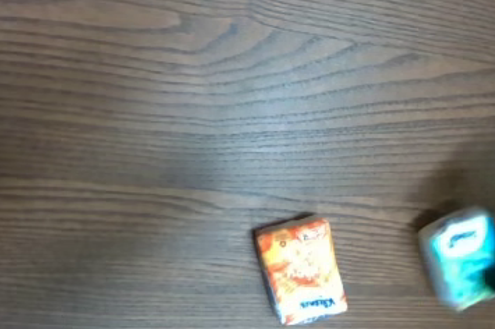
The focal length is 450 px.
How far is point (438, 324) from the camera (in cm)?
40.2
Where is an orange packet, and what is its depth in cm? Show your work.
Location: (294, 243)
Opposite edges: (290, 221), (314, 320)
Size in pixels = √((314 − 290)² + (320 − 221)²) = 102 px
Actual size ≈ 7.8 cm
Depth = focal length × actual size / size in pixels = 450 × 7.8 / 102 = 34.4 cm
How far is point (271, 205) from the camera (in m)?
0.35
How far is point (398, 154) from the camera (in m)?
0.37
